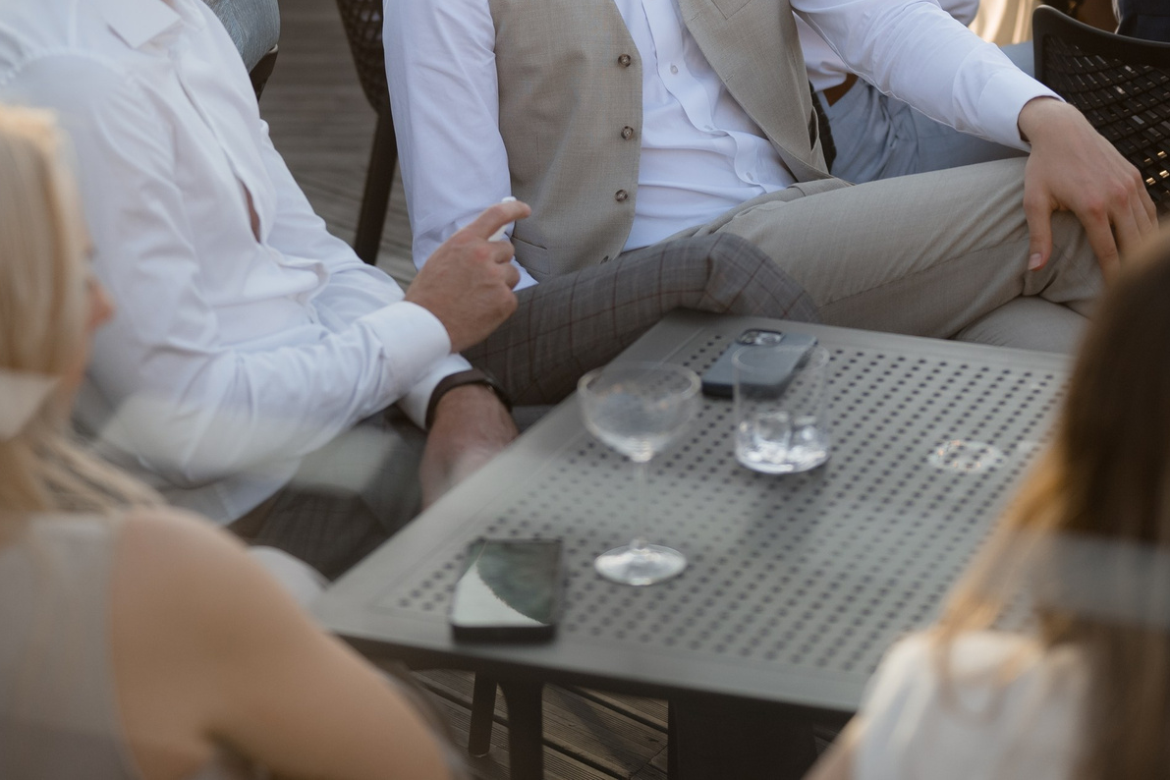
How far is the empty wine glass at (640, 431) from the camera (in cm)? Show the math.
Edges: (642, 361), (628, 585)
Actual span ≈ 16.2 cm
Span in the image = √((642 - 628)² + (585 - 361)²) = 224 px
Focal length ≈ 3490 px
Distance from the camera = focal length × actual span / span in the image = 3490 × 16.2 / 224 = 252.4 cm
